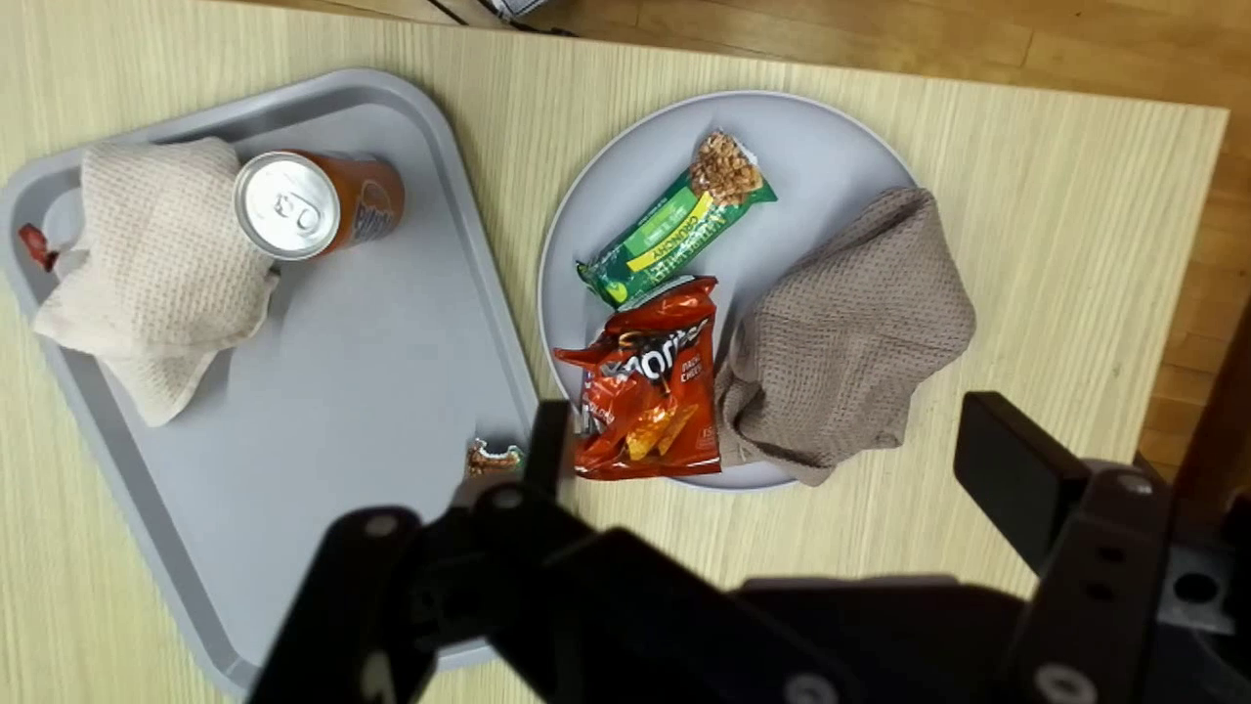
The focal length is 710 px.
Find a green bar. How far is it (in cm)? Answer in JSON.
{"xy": [669, 223], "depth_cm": 43.9}
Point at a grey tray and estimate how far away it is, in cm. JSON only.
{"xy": [362, 362], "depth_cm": 48.6}
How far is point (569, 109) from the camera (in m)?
0.450
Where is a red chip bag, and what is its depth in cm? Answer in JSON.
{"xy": [674, 392], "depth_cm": 43.5}
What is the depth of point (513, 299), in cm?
47.9
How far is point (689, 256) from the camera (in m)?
0.445
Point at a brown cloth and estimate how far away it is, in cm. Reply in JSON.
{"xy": [850, 322], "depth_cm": 42.6}
